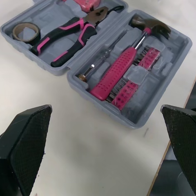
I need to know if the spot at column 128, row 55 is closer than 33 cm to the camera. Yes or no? yes
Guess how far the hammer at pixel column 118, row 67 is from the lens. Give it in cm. 22.9 cm
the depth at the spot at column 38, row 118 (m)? 0.079 m
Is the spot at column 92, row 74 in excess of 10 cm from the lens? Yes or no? yes
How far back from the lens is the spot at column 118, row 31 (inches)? 10.4 in
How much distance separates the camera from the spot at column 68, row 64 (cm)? 22.3 cm
